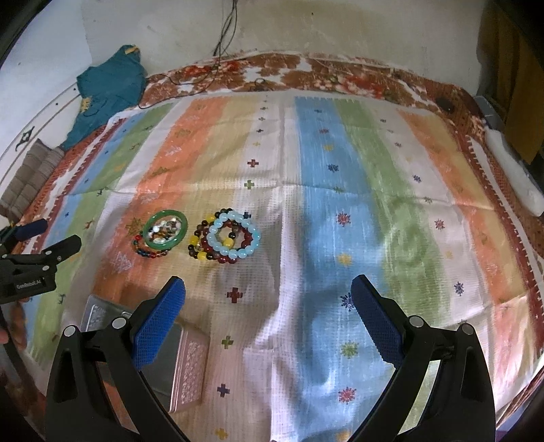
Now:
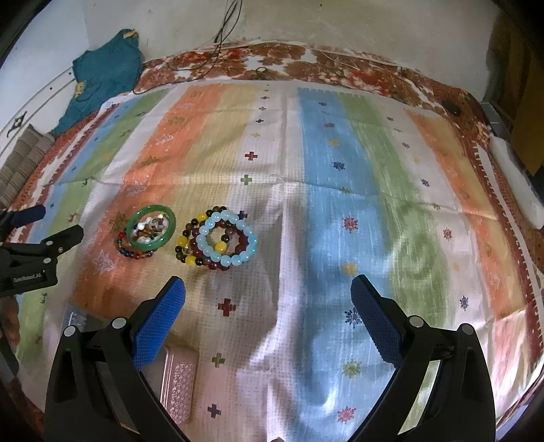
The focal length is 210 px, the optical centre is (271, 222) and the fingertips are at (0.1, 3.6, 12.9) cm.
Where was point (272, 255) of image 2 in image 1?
[274, 248]
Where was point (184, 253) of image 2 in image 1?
[196, 250]
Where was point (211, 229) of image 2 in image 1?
[219, 228]
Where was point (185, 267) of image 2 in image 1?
[197, 262]
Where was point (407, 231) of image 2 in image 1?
[398, 223]
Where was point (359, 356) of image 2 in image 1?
[356, 337]
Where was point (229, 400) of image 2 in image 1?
[237, 377]
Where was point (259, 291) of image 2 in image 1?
[263, 279]
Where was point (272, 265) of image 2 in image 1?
[274, 257]
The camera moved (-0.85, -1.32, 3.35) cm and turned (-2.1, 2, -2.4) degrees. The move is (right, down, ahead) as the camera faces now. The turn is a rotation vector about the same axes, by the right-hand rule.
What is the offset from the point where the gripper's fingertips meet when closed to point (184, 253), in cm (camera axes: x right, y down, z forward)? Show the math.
Match in image 1: (196, 250)
Lens distortion: small
Corrected for the turn = (196, 250) rotated by (2.1, -2, 2.4) degrees = (187, 239)
Parallax in y = 239 - 253 = -14 px
Pixels from centre = 239 - 222 = 17 px
Depth = (focal length * move down - pixels from centre * move ahead) / parallax = (210 * (-1.32) - 17 * 3.35) / (-14) = (-277.2 - 56.95) / (-14) = -334.15 / (-14) = 23.9 cm
Right of the camera ≈ -10.6 cm
Down from the camera ≈ 3.7 cm
Offset = (right, down, depth) - fingertips = (-10.6, 3.7, 23.9) - (0.1, 3.6, 12.9) = (-10.7, 0.1, 11.0) cm
If I closed now, would that point be between the fingertips? no
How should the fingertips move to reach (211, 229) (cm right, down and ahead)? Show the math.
Match in image 1: (219, 228)
Lens distortion: small
Corrected for the turn = (219, 228) rotated by (2.1, -2, 2.4) degrees = (211, 218)
Parallax in y = 218 - 229 = -11 px
Pixels from centre = 218 - 222 = -4 px
Depth = (focal length * move down - pixels from centre * move ahead) / parallax = (210 * (-1.32) - (-4) * 3.35) / (-11) = (-277.2 - (-13.4)) / (-11) = -263.8 / (-11) = 24.0 cm
Right of the camera ≈ -7.1 cm
Down from the camera ≈ 0.8 cm
Offset = (right, down, depth) - fingertips = (-7.1, 0.8, 24.0) - (0.1, 3.6, 12.9) = (-7.2, -2.8, 11.1) cm
If I closed now, would that point be between the fingertips? no
